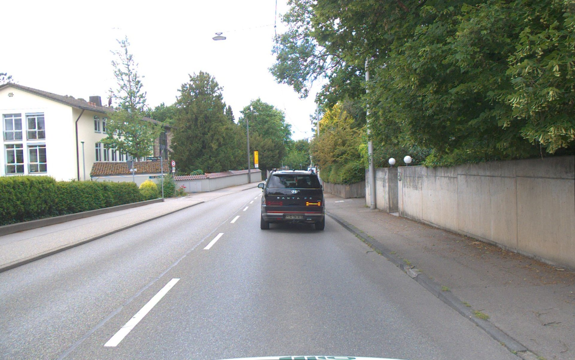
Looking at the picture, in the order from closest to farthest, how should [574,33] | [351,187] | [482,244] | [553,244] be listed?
[574,33], [553,244], [482,244], [351,187]

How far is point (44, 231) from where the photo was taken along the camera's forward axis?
53.9 feet

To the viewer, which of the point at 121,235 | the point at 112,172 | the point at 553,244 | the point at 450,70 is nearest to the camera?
the point at 450,70

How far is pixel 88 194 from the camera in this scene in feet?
71.6

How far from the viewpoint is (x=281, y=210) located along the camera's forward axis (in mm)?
13119

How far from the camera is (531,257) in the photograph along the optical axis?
26.3 ft

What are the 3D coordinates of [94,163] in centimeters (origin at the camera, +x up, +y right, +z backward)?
(129, -2020, -4944)

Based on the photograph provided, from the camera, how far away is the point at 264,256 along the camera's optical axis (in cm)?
980

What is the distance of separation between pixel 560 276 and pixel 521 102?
3.17m

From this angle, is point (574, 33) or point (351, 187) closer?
point (574, 33)

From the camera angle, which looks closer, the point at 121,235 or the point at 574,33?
the point at 574,33

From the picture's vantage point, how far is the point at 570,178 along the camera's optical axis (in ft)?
22.6

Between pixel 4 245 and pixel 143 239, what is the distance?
3.61 m

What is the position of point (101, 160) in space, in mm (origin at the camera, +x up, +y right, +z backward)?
(1691, -20183, -51175)

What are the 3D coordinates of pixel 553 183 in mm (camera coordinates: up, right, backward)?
(-92, 3955, -7313)

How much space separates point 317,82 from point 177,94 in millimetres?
42894

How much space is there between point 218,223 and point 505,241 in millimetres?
10526

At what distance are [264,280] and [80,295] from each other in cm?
263

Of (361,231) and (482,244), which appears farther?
(361,231)

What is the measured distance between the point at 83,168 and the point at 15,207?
33768mm

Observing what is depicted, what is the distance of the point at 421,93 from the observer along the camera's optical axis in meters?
7.16

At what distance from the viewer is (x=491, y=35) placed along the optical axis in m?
5.39

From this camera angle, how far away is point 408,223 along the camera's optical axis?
1457 centimetres
